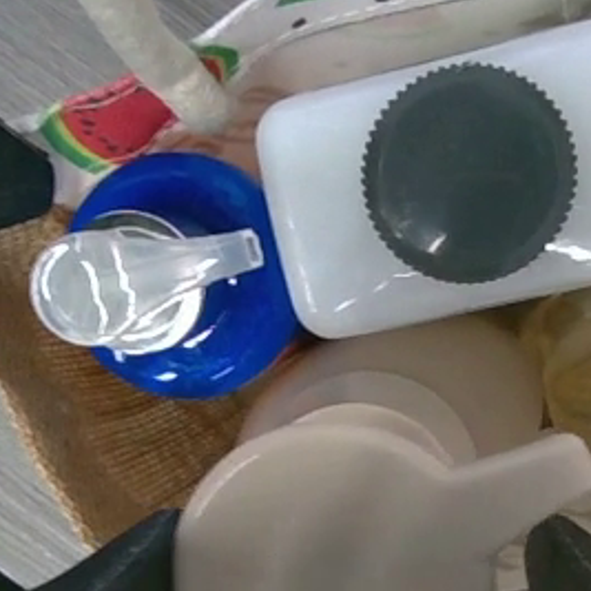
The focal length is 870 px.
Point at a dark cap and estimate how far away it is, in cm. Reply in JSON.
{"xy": [468, 158], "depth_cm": 13.9}
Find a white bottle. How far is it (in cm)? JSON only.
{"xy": [341, 541], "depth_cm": 12.4}
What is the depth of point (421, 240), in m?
0.143
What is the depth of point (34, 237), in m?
0.205
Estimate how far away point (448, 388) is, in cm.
18.4
